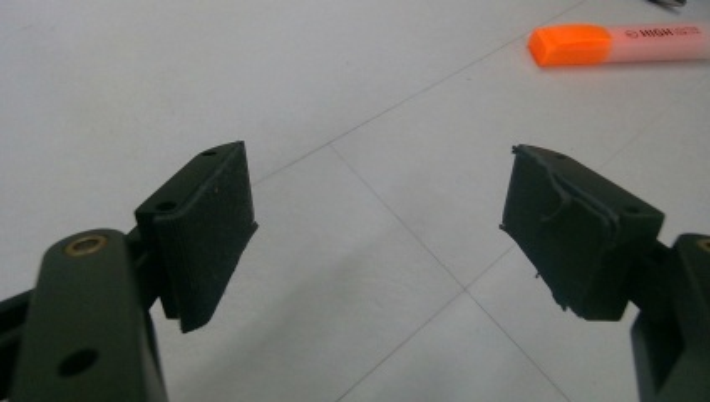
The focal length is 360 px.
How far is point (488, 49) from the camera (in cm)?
22.6
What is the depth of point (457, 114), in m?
0.197
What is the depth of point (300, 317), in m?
0.137
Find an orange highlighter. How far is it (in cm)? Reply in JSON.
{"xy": [580, 44], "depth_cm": 21.1}
